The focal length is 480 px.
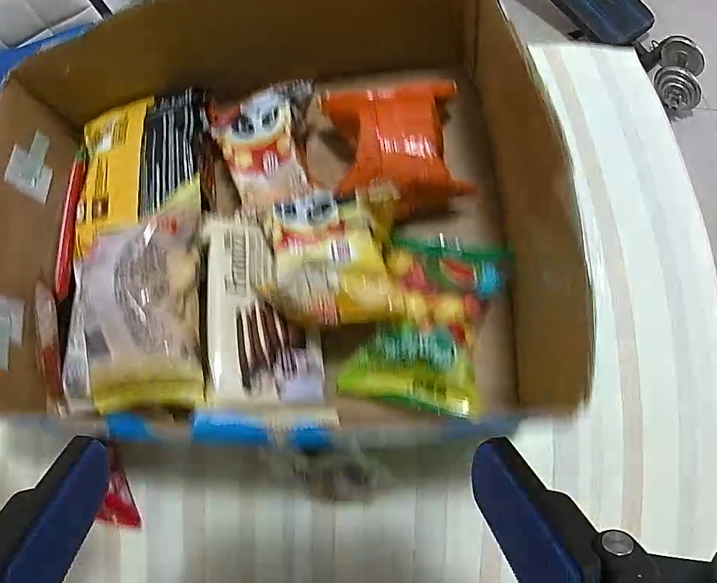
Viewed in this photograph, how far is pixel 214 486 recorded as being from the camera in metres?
0.260

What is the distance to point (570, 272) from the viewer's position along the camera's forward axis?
0.162 meters

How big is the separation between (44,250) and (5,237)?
0.037 m

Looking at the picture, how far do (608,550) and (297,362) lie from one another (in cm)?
18.5

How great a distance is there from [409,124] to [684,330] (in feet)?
0.674

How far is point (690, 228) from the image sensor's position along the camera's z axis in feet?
0.846

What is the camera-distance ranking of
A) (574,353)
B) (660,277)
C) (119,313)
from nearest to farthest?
(574,353) → (119,313) → (660,277)

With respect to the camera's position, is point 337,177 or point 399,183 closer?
point 399,183

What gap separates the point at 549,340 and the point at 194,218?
18.4 cm

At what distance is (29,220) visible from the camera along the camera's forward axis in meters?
0.288

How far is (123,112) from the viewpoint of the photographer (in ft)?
0.981

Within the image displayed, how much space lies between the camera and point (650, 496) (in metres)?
0.220

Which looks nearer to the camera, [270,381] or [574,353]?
[574,353]

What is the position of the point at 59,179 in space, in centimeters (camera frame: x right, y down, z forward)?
(-23.3, -9.2, 31.8)

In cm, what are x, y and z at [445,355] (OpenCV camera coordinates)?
(4.1, 3.0, 22.3)

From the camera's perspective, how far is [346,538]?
0.241 meters

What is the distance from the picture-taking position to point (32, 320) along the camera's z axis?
284 mm

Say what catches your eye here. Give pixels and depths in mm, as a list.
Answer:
- cardboard box (525, 170): 209 mm
- orange bag (398, 143): 247 mm
- yellow panda bag (324, 247): 220 mm
- blurred grey-brown packet (339, 472): 253 mm
- small red packet (120, 499): 263 mm
